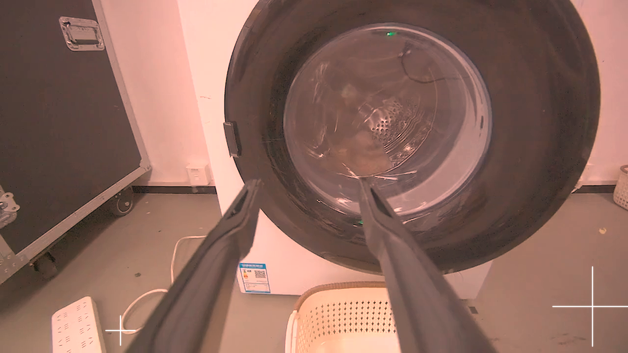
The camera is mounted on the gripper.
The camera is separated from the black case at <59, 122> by 70.6 centimeters.
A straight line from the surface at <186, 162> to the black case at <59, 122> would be 47.2 centimeters long.
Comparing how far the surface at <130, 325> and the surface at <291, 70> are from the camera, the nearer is the surface at <291, 70>.
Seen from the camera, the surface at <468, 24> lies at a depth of 32.2 centimeters.
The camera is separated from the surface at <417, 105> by 43.0 centimeters.
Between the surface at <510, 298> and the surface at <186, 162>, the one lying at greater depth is the surface at <186, 162>.
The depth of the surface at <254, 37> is 34.5 centimeters.
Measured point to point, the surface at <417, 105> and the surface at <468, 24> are 14.0 centimeters apart.
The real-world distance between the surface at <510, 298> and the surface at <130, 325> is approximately 101.0 centimeters.
